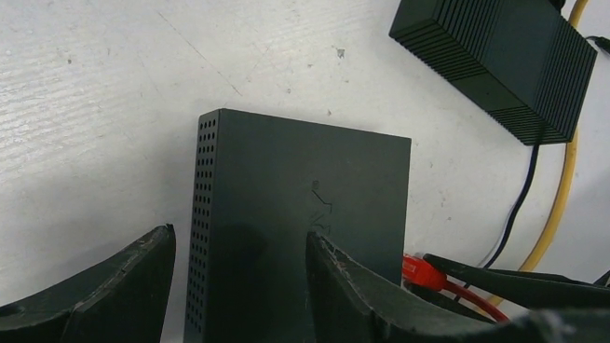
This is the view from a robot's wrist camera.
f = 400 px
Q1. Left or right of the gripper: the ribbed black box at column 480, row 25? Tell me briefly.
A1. The ribbed black box at column 480, row 25 lies to the gripper's right.

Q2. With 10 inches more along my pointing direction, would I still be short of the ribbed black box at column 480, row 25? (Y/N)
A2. N

